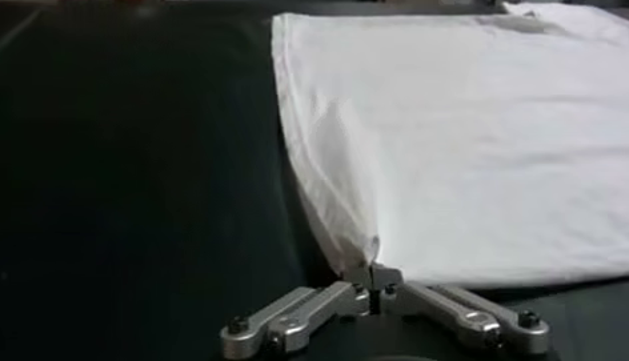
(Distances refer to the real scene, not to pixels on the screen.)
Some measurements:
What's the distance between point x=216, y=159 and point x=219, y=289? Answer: approximately 12.4 centimetres
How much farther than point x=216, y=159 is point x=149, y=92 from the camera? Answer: approximately 7.3 centimetres
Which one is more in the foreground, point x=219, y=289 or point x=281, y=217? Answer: point x=219, y=289
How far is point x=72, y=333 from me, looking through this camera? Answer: approximately 24.9 centimetres
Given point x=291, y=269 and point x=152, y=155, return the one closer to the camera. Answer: point x=291, y=269
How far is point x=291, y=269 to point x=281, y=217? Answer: approximately 4.5 centimetres
